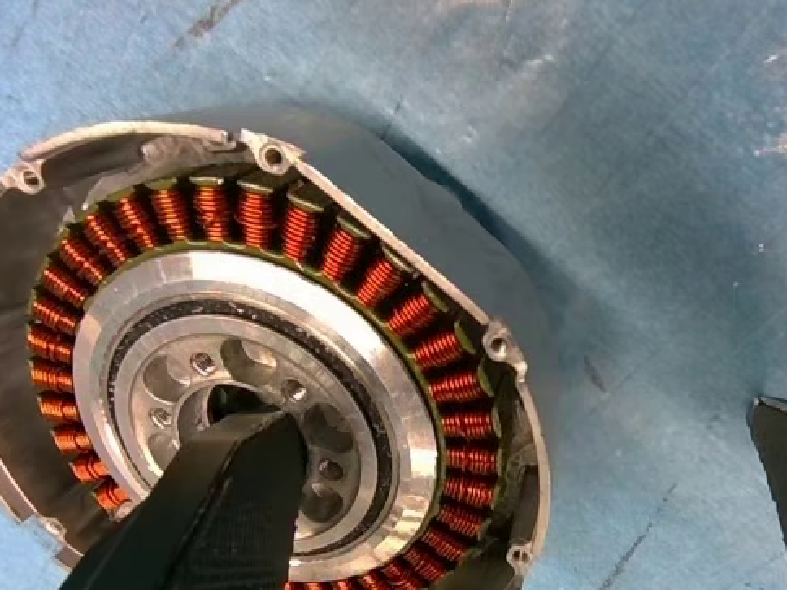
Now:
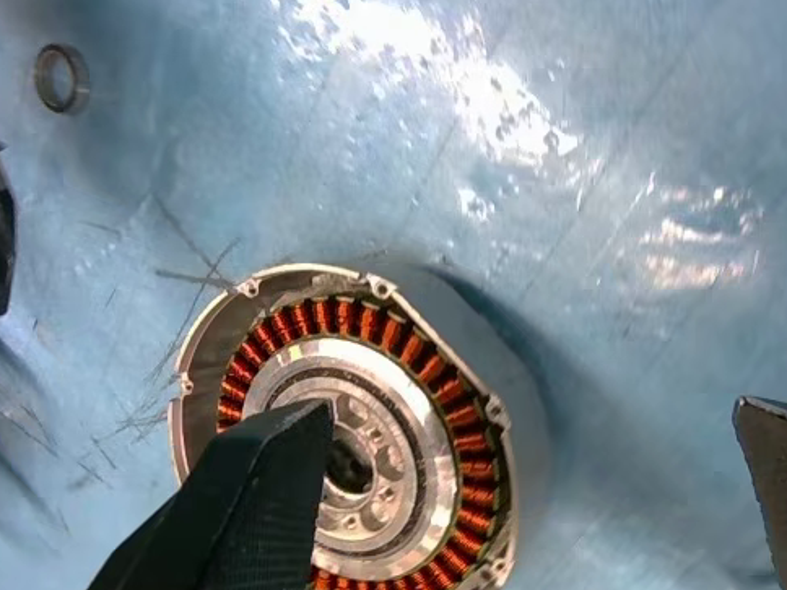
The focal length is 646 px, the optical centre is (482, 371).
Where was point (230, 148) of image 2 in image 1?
out of view
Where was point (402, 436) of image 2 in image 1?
moved
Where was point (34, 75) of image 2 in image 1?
out of view
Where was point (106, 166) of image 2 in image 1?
out of view
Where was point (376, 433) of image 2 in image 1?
moved
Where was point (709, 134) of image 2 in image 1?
out of view
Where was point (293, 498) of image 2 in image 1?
on the gripper
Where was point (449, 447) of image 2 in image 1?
moved
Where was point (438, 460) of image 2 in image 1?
moved
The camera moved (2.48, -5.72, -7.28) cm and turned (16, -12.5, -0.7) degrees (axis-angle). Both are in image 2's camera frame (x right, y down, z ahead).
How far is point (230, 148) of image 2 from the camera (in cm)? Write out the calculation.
Match in image 1: out of view, so can't triangulate
Estimated depth ≈ 17.7 cm
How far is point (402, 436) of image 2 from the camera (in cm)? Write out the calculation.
Match in image 1: it moved, so can't triangulate
Estimated depth ≈ 14.1 cm
